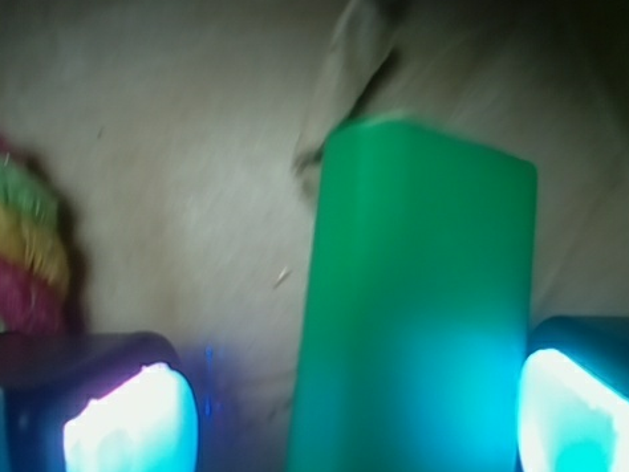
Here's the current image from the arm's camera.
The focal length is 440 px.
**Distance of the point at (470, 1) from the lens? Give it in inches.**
About 2.8 inches

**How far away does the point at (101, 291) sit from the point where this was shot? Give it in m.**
About 0.078 metres

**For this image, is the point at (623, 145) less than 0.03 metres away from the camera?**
No

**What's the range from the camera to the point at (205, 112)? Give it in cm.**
About 8.0 centimetres

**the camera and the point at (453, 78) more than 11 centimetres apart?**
No

